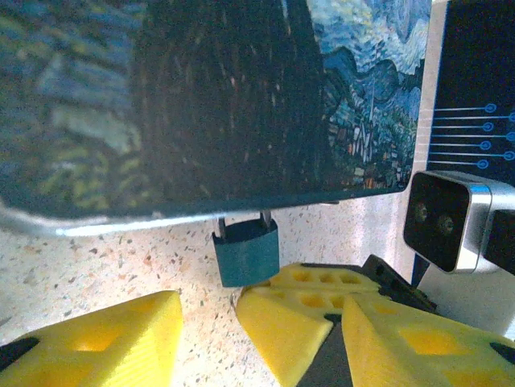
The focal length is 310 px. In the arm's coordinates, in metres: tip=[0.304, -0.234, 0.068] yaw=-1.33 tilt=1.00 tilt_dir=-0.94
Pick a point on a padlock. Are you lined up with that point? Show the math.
Padlock: at (245, 252)
Spot straight below the gripper: (146, 265)
Error right in the image ≈ 0.015 m
Error up in the image ≈ 0.009 m
Image right, in the arm's axes = (cos(yaw), sin(yaw)) = (cos(-1.33), sin(-1.33)) = (0.238, -0.971)
Image up, in the arm's axes = (-sin(yaw), cos(yaw)) = (0.971, 0.238)
Move = error right · image right + error up · image up = 0.015 · (0.238, -0.971) + 0.009 · (0.971, 0.238) = (0.012, -0.012) m
New position = tip + move = (0.304, -0.234) + (0.012, -0.012) = (0.316, -0.246) m
Distance to move = √(0.012² + (-0.012)²) = 0.017 m
Lined up (within 0.02 m)? 0.017 < 0.02, so yes
